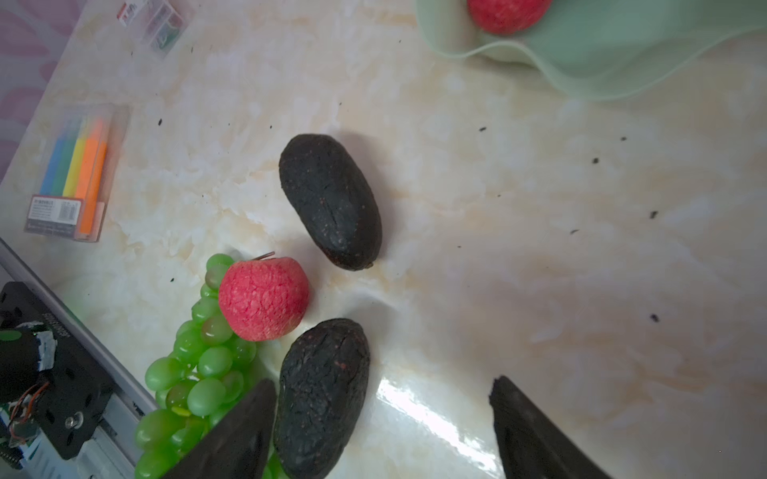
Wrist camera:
Query: If you rotated this photo by 180 degrees, would the red fruit seen at <265, 288> be the higher of the two, compared with the black bumpy avocado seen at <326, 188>? Answer in JSON.
Result: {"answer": "yes"}
Query: If you cropped rows off the bottom of the photo one at a time, which of the black bumpy avocado or the red fruit seen at <265, 288> would disappear first? Answer in JSON.
Result: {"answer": "the red fruit"}
